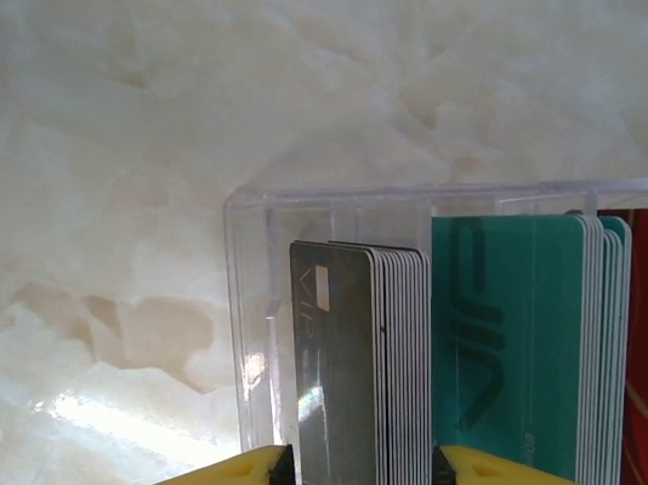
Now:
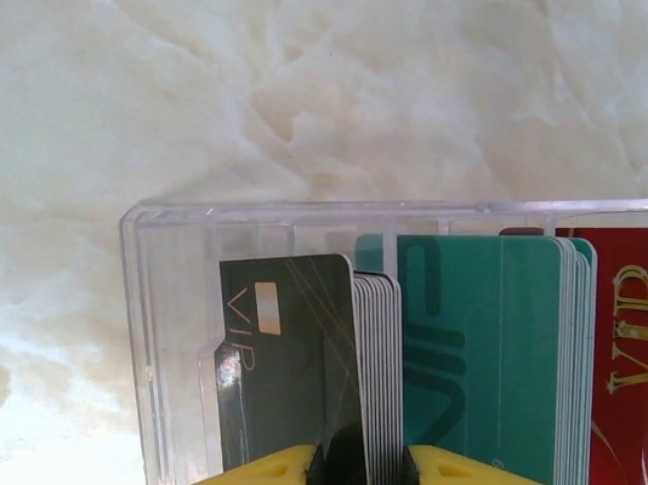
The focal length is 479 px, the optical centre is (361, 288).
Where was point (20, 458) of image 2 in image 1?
[219, 386]
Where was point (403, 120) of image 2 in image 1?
[542, 101]
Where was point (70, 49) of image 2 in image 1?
[261, 67]
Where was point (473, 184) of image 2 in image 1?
[616, 161]
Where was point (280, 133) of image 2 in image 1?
[425, 122]
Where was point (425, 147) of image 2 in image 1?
[564, 126]
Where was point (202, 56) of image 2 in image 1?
[359, 61]
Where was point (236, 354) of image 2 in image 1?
moved
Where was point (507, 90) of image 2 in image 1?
out of view
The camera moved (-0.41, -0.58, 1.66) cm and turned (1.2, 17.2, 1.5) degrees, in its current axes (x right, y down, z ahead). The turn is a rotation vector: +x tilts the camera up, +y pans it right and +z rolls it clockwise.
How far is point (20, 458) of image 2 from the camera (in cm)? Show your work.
Match in image 1: (219, 386)
Lens distortion: small
With the camera's turn undone = (219, 386) rotated by (-1.2, -17.2, -1.5) degrees = (44, 419)
Shift in y = 419 − 458 = -39 px
Pixels from centre = 419 − 288 = 131 px
Depth = (focal length × move down − pixels from centre × move ahead) ÷ shift = (479 × (-0.58) − 131 × 1.66) ÷ (-39) = (-277.82 − 217.46) ÷ (-39) = -495.28 ÷ (-39) = 12.7 cm
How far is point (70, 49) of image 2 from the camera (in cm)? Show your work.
Match in image 1: (261, 67)
Lens distortion: small
With the camera's turn undone = (261, 67) rotated by (-1.2, -17.2, -1.5) degrees = (91, 58)
Shift in x = 91 − 70 = 21 px
Pixels from centre = 91 − 361 = -270 px
Depth = (focal length × move right − pixels from centre × move ahead) ÷ shift = (479 × (-0.41) − (-270) × 1.66) ÷ 21 = (-196.39 − (-448.2)) ÷ 21 = 251.81 ÷ 21 = 12.0 cm
